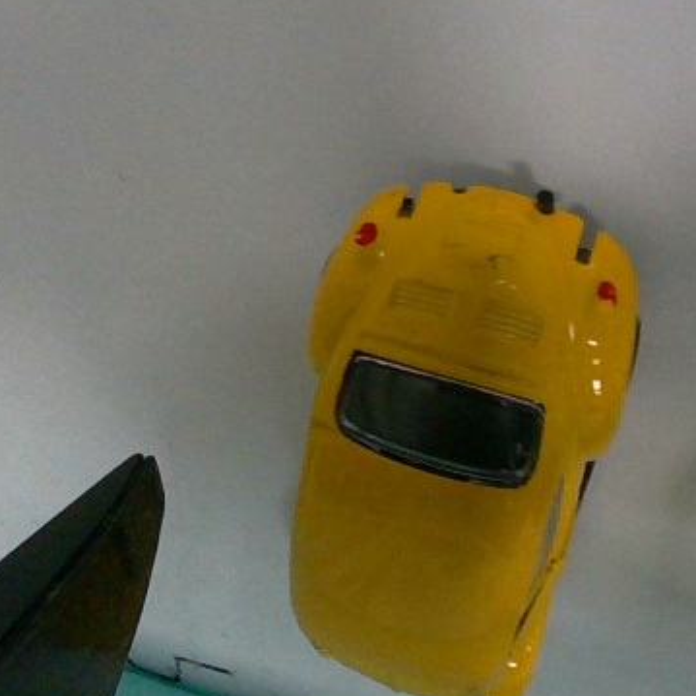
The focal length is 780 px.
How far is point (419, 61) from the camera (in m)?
0.109
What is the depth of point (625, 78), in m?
0.101
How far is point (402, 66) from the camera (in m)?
0.110
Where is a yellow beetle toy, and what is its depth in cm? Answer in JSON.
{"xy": [454, 483], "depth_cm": 9.5}
